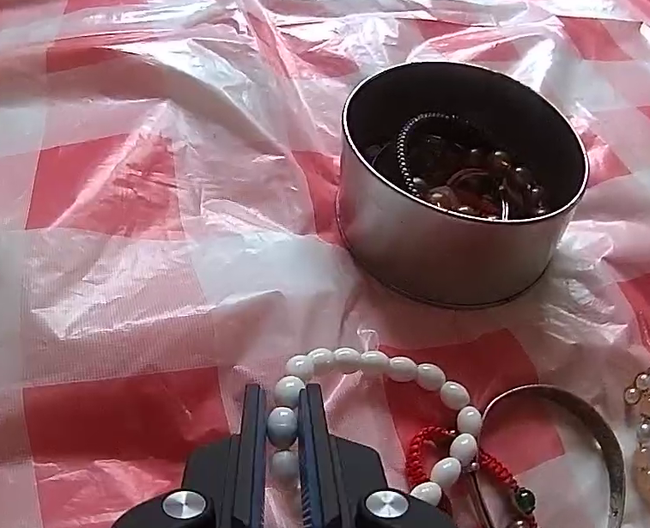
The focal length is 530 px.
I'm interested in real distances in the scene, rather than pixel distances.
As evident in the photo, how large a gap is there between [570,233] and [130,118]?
197 mm

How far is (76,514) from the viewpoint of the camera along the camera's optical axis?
0.372ft

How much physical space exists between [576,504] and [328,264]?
119 millimetres

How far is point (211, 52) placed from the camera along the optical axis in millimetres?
241

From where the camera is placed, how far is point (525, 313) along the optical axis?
0.192 meters

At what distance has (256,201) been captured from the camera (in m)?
0.203

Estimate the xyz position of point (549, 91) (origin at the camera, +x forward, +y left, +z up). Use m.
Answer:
(0.280, -0.133, 0.100)

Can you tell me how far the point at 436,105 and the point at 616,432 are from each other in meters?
0.155

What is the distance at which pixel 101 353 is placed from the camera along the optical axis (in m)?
0.134

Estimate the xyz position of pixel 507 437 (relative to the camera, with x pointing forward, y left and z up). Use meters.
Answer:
(0.155, -0.059, -0.055)

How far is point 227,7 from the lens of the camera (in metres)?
0.281

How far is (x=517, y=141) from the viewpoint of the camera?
0.222 metres

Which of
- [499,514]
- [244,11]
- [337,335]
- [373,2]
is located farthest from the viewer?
[373,2]

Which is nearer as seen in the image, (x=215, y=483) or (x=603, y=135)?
(x=215, y=483)

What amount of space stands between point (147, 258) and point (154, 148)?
0.196 feet

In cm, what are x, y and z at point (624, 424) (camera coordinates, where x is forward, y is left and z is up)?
(16.2, -10.9, -5.7)

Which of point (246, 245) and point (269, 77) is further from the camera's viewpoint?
point (269, 77)

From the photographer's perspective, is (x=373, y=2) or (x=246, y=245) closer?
(x=246, y=245)

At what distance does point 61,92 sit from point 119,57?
32mm

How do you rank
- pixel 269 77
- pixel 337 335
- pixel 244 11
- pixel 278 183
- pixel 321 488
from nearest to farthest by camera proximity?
pixel 321 488 < pixel 337 335 < pixel 278 183 < pixel 269 77 < pixel 244 11

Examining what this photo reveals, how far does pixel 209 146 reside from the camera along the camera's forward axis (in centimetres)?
21.3

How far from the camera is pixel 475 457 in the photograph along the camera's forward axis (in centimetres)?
14.7

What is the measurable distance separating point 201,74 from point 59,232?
0.110m
